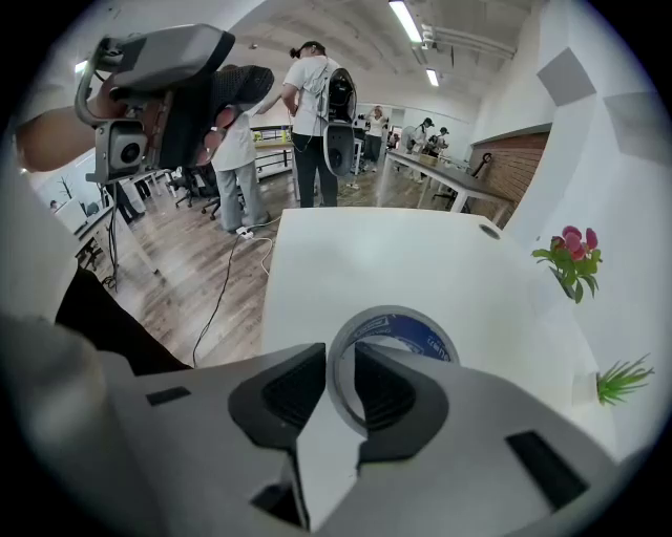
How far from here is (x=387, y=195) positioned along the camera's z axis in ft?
8.625

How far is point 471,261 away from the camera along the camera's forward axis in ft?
0.783

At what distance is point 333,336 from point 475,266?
0.265m

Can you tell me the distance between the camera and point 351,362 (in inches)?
5.17

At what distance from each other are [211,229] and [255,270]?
1.000 m

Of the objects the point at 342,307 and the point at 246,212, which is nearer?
the point at 342,307

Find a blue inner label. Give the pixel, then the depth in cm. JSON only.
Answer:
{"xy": [405, 327], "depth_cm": 11.9}

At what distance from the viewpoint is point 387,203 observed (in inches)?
92.73

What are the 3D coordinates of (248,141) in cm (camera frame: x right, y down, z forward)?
(-79.3, -108.8, 103.9)

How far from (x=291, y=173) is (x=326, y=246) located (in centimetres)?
360.6

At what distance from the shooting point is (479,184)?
1.025 meters

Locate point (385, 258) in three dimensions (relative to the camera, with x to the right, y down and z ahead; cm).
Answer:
(6.7, -1.3, 22.9)

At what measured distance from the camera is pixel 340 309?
0.167 meters

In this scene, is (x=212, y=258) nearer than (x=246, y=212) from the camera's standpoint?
Yes

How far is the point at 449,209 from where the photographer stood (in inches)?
97.73

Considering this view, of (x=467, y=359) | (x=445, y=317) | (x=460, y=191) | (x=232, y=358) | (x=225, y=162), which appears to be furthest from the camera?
(x=225, y=162)

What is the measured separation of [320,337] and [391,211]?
0.304 metres

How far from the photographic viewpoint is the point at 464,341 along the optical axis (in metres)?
0.142
